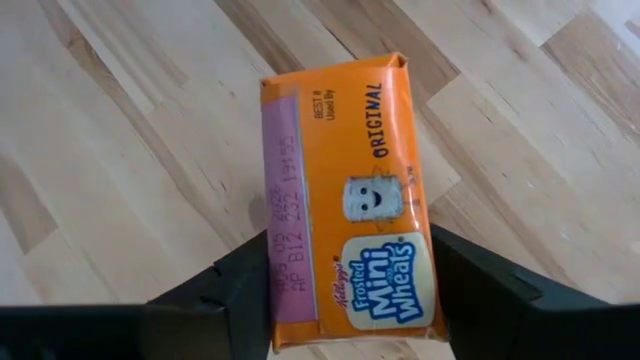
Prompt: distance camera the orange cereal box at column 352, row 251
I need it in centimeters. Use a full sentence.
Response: The z-distance from the camera to the orange cereal box at column 352, row 251 is 8 centimeters.

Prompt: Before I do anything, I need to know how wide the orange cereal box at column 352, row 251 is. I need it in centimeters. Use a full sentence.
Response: From the image, the width of the orange cereal box at column 352, row 251 is estimated at 4 centimeters.

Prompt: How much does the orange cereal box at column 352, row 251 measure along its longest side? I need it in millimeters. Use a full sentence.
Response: The length of the orange cereal box at column 352, row 251 is about 66 millimeters.

